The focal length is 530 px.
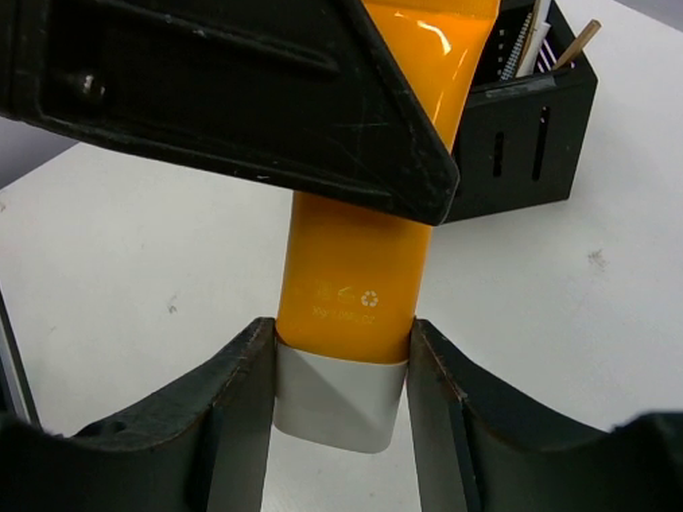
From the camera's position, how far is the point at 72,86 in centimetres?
9.6

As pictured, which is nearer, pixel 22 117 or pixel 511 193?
pixel 22 117

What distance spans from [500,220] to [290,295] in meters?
0.353

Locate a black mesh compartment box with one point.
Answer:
[520,123]

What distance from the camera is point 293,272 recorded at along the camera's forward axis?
0.426 ft

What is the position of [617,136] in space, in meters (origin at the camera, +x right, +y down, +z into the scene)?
(0.247, -0.106, 0.471)

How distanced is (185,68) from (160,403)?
61mm

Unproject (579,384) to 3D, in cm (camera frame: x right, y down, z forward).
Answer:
(16.5, 8.9, 36.5)

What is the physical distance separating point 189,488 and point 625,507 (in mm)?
50

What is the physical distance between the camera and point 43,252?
535mm

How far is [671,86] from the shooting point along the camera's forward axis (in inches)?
19.25

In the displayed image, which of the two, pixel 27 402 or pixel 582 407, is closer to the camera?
pixel 582 407

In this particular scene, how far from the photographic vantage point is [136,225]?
0.529m

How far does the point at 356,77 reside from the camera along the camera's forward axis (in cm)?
10.5

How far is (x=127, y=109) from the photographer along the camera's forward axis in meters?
0.101

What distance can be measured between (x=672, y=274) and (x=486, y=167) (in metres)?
0.160

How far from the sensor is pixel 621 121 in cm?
47.9

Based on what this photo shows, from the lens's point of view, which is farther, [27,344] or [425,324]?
[27,344]
